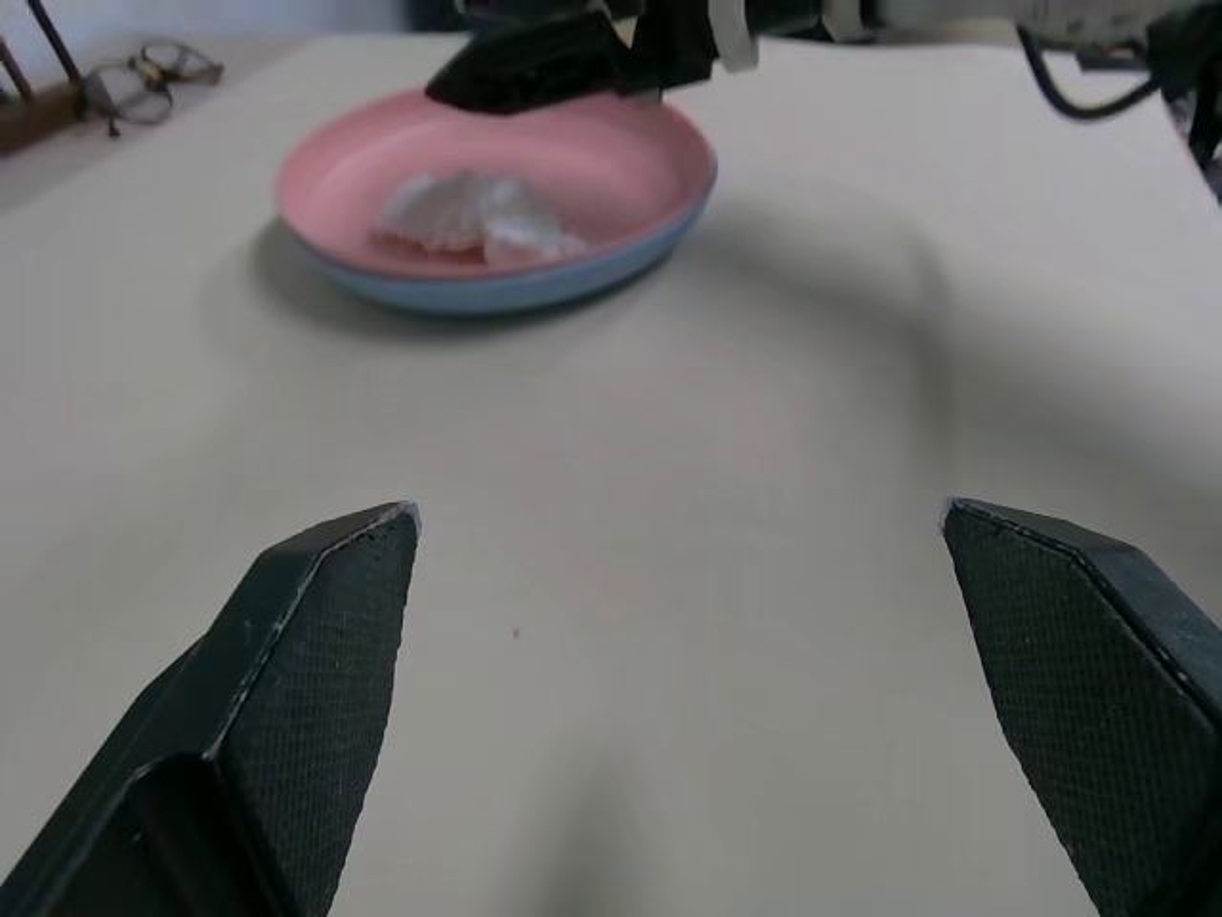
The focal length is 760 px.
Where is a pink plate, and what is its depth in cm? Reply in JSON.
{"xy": [573, 184], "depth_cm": 36.8}
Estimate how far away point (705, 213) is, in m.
0.349
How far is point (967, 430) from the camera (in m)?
0.237
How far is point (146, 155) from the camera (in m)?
0.454
